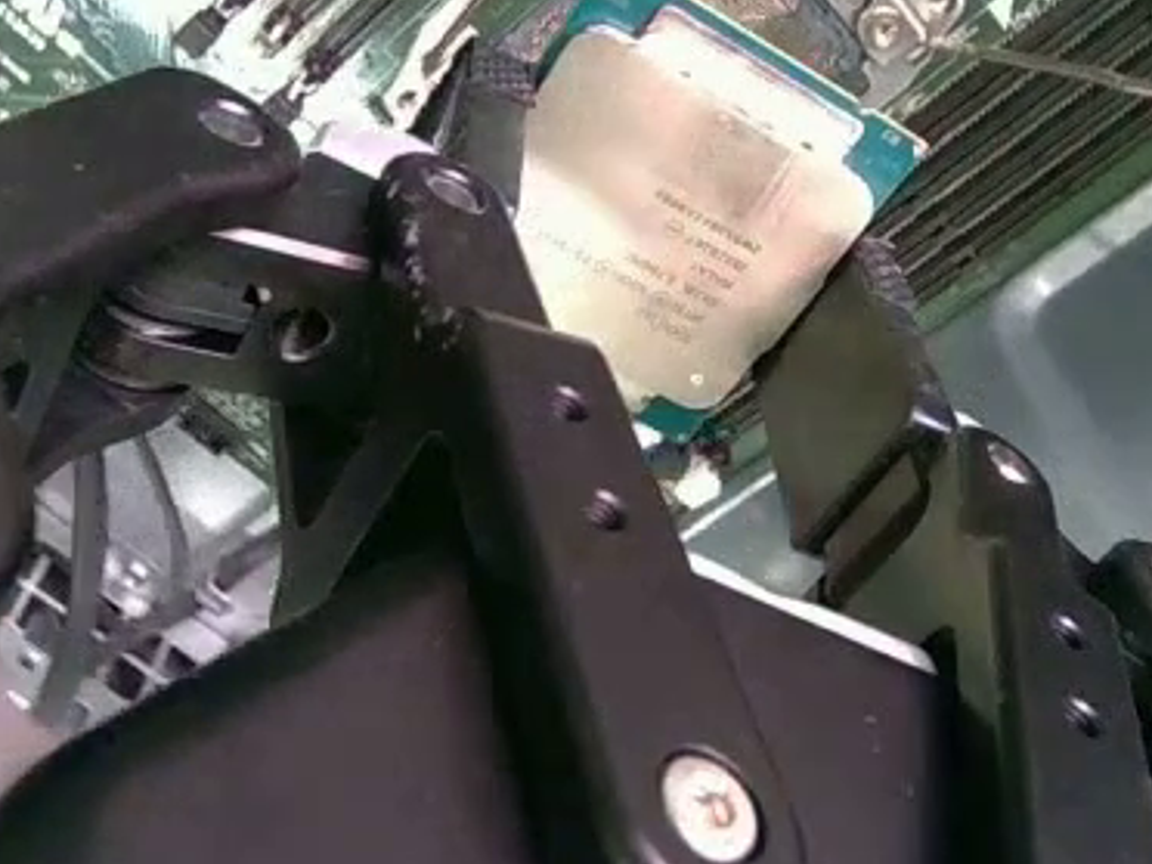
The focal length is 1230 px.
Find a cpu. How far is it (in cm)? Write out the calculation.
Pixel: (701, 236)
Edge pixels: (524, 113), (809, 299)
Size in the image = sqrt((809 - 524)^2 + (299 - 113)^2) = 340 px
Actual size: about 4.3 cm
Depth = focal length * actual size / size in the image = 1230 * 4.3 / 340 = 15.6 cm
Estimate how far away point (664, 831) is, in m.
0.06
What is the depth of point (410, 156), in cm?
11.9
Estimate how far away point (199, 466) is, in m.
0.31
